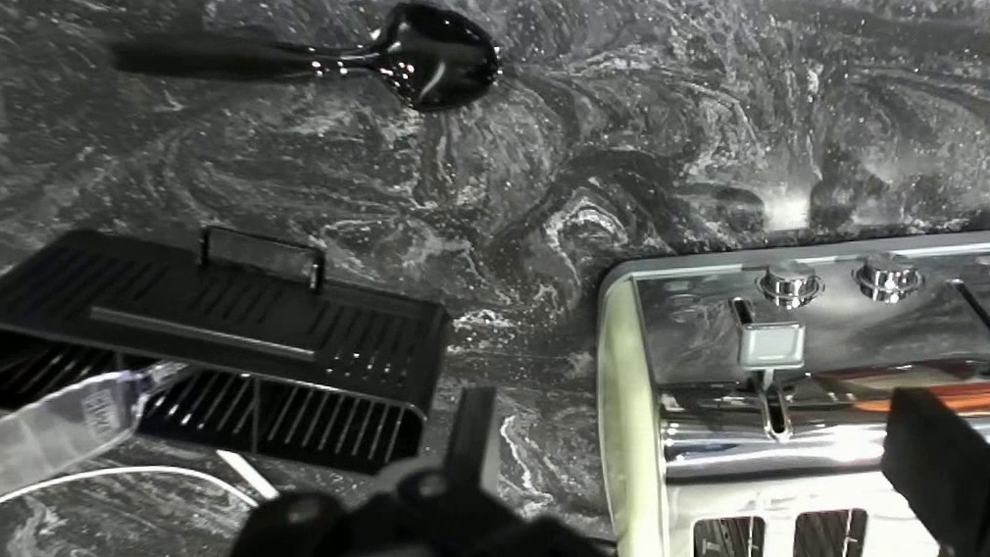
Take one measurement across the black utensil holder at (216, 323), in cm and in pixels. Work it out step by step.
Physical size ≈ 13.6 cm
Opposite edges: (170, 441), (211, 228)
Apparent size = √((211 − 170)² + (441 − 228)²) = 217 px
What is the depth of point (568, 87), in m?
0.42
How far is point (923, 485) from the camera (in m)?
0.14
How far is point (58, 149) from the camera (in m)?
0.43
